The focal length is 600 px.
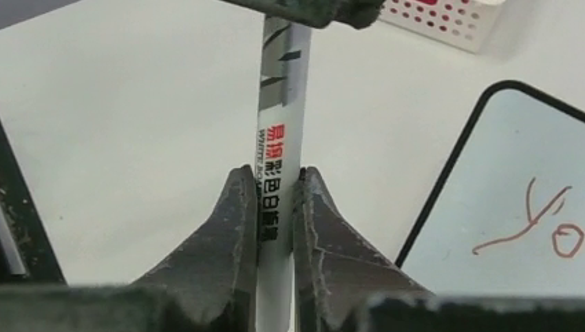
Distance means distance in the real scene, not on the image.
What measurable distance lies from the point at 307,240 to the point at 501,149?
1.023 ft

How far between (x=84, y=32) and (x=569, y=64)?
1.790ft

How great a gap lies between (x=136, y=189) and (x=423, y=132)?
11.07 inches

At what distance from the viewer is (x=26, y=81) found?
62.7 centimetres

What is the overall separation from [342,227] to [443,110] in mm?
527

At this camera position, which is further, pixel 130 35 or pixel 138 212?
pixel 130 35

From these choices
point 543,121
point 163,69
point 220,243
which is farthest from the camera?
point 163,69

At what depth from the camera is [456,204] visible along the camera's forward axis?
40.5 centimetres

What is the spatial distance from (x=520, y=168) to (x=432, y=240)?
0.080 metres

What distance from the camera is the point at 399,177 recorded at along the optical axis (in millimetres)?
560

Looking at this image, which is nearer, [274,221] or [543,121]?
[274,221]

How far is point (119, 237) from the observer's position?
0.522 meters

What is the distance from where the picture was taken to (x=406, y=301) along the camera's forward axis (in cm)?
3.5

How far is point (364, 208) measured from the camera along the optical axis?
1.773 ft

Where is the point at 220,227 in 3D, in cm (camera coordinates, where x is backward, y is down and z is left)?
(-10.4, 1.0, 1.2)

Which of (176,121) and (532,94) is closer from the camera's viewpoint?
(532,94)

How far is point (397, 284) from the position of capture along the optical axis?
8.1 cm

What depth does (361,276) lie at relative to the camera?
8.4cm

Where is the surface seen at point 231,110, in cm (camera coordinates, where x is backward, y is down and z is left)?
(-60.5, -5.7, 6.2)

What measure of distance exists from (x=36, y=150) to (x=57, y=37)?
0.162m

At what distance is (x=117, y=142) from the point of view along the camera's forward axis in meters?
0.581

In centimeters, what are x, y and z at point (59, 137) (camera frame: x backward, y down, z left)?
(-58.5, -2.9, 23.0)

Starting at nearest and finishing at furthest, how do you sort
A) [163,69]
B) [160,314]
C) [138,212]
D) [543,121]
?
[160,314] < [543,121] < [138,212] < [163,69]
